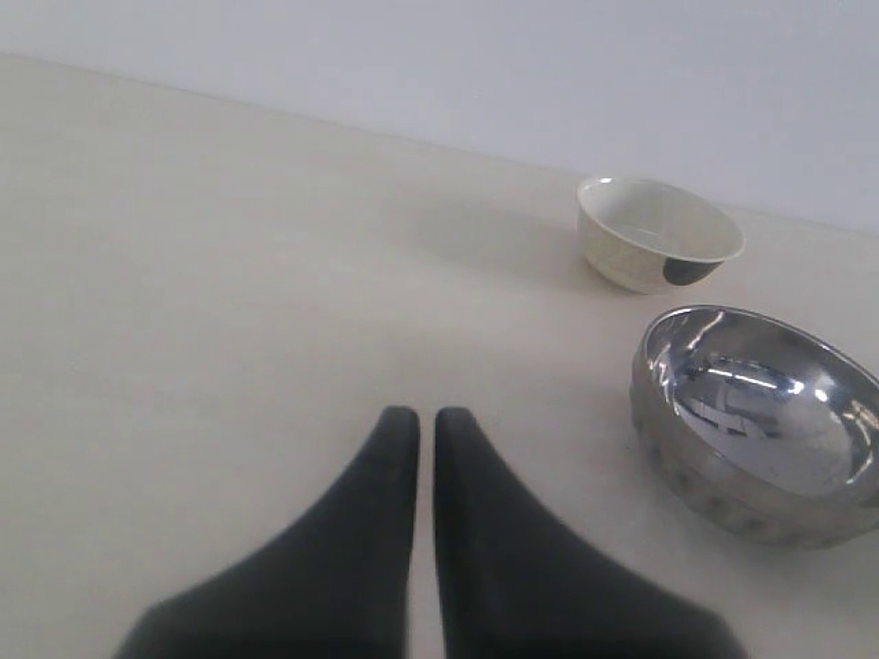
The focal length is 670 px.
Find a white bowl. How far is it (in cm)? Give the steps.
Pixel: (679, 239)
Endpoints: (580, 235), (742, 235)
Apparent size = 742 - 580 = 162 px
Real size: about 11.6 cm
Distance = focal length * real size / apparent size = 670 * 11.6 / 162 = 48.0 cm
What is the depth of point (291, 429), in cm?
34.1
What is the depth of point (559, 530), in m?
0.07
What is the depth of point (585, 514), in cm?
32.6
